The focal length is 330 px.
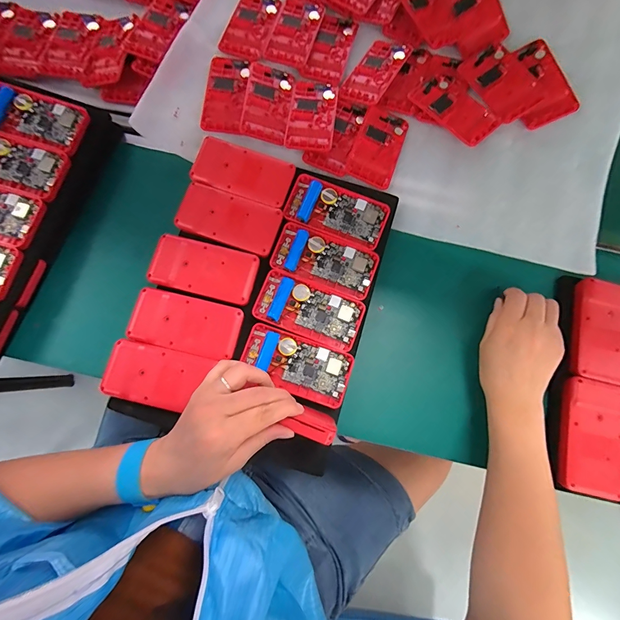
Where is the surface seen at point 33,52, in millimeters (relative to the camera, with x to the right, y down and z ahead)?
(-371, -346, 450)

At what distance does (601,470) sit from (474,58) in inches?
21.46

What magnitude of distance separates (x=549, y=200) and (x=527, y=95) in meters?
0.145

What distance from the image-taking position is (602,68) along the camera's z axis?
41.1 centimetres

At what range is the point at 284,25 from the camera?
19.01 inches

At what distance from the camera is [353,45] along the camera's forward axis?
0.488 metres

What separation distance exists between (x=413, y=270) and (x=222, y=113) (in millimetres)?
326

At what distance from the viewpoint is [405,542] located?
98.7 cm

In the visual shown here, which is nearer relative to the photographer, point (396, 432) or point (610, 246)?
point (396, 432)

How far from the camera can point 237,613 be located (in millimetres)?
216

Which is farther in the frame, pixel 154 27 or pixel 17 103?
pixel 154 27

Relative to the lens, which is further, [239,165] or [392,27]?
[392,27]

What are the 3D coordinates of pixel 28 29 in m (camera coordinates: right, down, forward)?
(-0.384, -0.382, 0.457)

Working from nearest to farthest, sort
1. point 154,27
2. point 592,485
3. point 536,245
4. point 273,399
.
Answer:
point 273,399
point 592,485
point 536,245
point 154,27

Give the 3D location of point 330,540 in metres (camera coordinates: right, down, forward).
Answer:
(0.029, 0.332, 0.482)

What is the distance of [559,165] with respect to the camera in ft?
1.406

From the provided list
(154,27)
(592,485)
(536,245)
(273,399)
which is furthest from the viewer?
(154,27)

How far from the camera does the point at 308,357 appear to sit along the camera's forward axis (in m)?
0.379

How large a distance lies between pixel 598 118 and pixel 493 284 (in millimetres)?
248

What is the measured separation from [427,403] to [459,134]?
348 mm

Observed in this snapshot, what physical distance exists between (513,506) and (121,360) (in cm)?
42.0

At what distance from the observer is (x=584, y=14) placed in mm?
412

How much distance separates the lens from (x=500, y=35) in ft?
1.542
